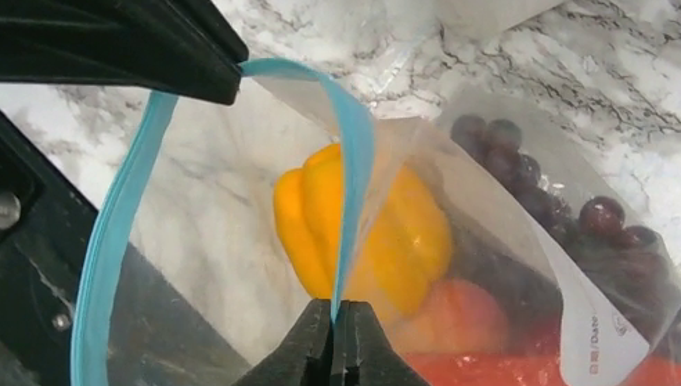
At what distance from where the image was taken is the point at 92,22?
0.529 feet

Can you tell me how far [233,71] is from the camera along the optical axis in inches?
6.99

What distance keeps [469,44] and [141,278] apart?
0.27 m

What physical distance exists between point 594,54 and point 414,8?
0.11 meters

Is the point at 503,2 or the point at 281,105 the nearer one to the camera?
the point at 503,2

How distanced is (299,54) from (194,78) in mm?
243

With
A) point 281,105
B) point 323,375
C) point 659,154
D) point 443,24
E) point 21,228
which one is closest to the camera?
point 323,375

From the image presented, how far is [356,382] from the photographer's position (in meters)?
0.09

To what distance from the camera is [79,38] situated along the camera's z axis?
17.1 centimetres

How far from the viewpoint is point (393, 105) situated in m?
0.38

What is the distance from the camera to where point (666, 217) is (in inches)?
12.50

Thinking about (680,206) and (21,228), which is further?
(21,228)

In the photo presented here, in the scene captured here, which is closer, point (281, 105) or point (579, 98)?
point (579, 98)

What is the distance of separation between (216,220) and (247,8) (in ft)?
0.49

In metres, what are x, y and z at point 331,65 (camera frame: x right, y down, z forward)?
(-0.005, -0.083, 0.400)

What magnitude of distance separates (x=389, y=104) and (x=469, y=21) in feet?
0.25

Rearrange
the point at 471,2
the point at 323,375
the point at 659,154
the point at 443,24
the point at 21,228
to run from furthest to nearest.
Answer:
the point at 21,228, the point at 443,24, the point at 659,154, the point at 471,2, the point at 323,375

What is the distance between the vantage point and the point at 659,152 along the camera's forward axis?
32.4cm

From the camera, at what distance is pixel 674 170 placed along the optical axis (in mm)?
320

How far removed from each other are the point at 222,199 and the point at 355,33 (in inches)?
5.57

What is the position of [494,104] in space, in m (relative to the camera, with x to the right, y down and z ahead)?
(0.092, -0.053, 0.360)

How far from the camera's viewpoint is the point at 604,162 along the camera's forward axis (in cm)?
33.3

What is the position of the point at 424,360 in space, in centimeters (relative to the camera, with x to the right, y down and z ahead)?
(3.5, 6.9, 24.3)
